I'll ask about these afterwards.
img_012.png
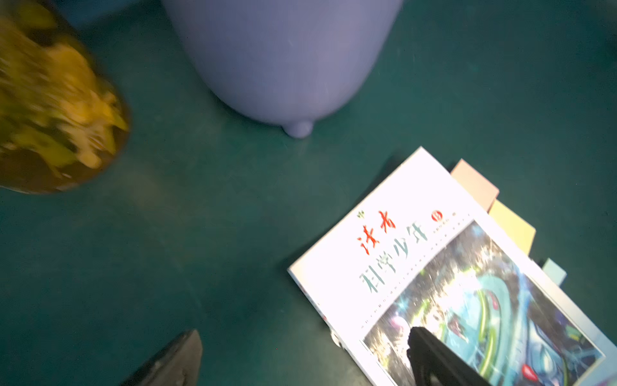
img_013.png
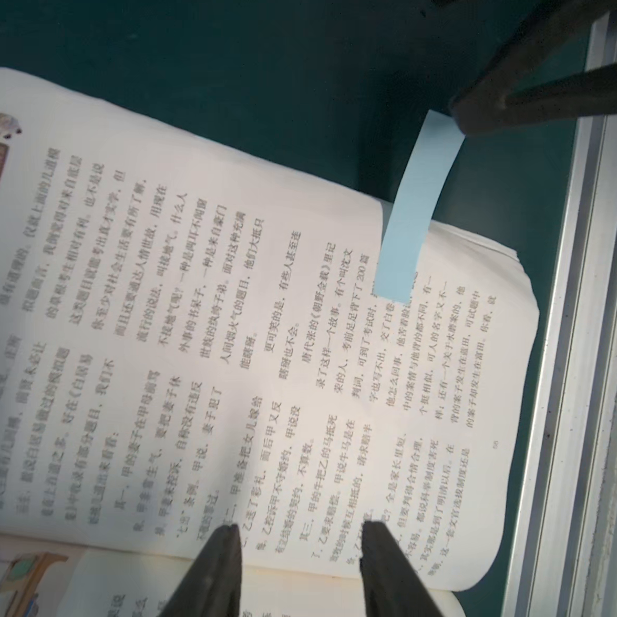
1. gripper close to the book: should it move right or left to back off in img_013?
right
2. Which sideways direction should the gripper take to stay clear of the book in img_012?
left
